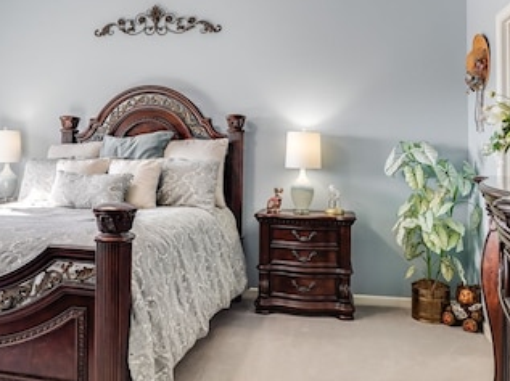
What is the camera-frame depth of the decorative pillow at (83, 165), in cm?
386.5
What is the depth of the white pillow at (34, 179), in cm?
389.5
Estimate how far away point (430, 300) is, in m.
3.711
